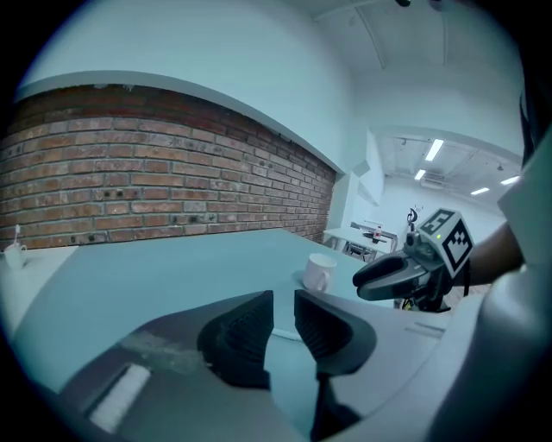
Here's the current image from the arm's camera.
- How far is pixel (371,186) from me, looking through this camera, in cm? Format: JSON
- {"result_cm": 253.3}
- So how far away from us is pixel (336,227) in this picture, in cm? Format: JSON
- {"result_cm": 148.8}
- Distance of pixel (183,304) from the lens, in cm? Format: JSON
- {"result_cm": 22.2}
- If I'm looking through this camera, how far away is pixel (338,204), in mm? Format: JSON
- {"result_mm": 1452}
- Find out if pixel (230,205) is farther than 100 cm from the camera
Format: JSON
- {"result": false}
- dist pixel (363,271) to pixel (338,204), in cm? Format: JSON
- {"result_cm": 142.6}
